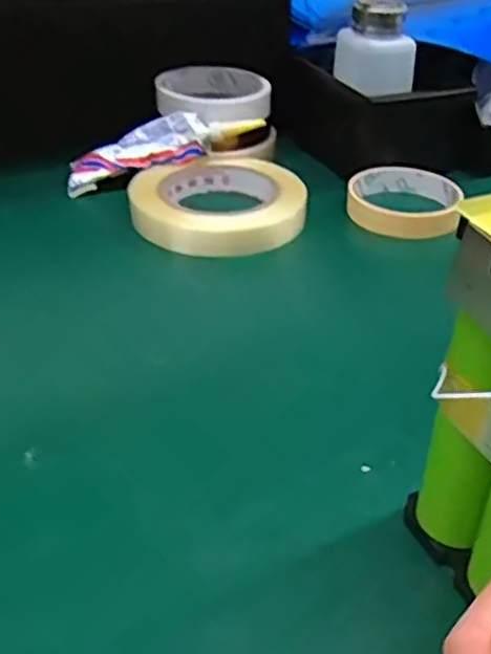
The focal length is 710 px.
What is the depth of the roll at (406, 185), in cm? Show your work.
Endpoints: (346, 185), (463, 199)
Real span ≈ 8.9 cm
Apparent span = √((463 − 346)² + (199 − 185)²) = 118 px
Depth = focal length × real span / apparent span = 710 × 8.9 / 118 = 53.6 cm
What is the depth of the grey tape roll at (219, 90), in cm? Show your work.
Endpoints: (155, 94), (271, 94)
Real span ≈ 9.4 cm
Apparent span = 271 − 155 = 116 px
Depth = focal length × real span / apparent span = 710 × 9.4 / 116 = 57.5 cm
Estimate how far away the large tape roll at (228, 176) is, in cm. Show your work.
Endpoints: (128, 208), (307, 208)
Real span ≈ 12.8 cm
Apparent span = 307 − 128 = 179 px
Depth = focal length × real span / apparent span = 710 × 12.8 / 179 = 50.8 cm
